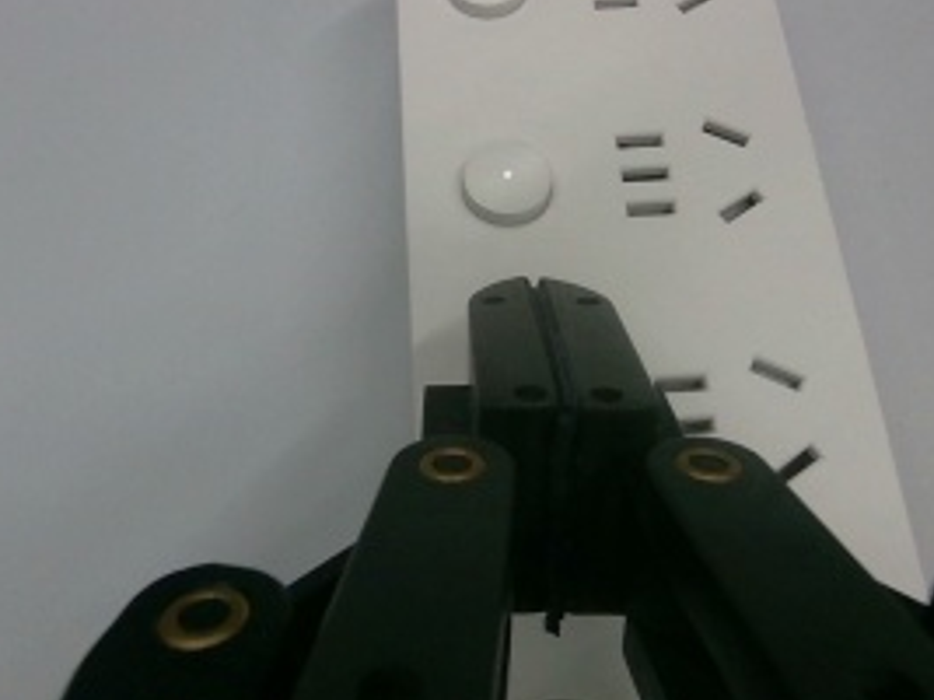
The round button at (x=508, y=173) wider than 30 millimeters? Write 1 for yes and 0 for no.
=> 0
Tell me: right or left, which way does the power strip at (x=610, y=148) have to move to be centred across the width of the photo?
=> Left
